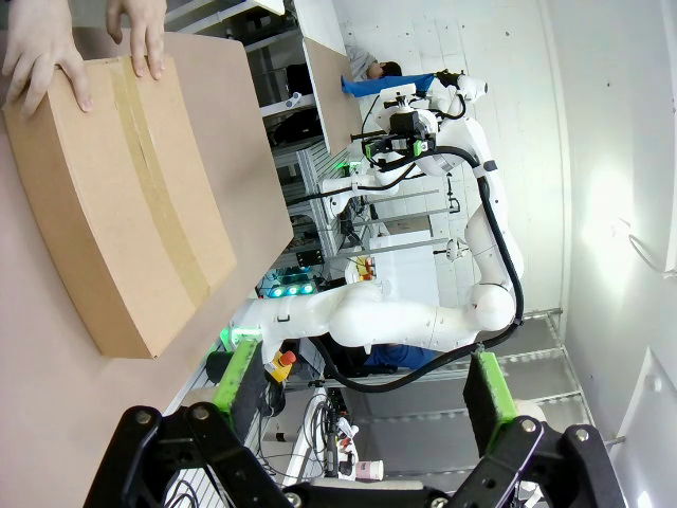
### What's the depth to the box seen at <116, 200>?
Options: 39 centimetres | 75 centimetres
39 centimetres

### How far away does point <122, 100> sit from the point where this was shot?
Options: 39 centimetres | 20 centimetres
39 centimetres

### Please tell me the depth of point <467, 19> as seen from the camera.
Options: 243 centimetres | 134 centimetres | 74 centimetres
243 centimetres

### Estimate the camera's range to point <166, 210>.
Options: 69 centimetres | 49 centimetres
49 centimetres

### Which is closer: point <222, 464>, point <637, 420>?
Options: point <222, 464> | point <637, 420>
point <222, 464>

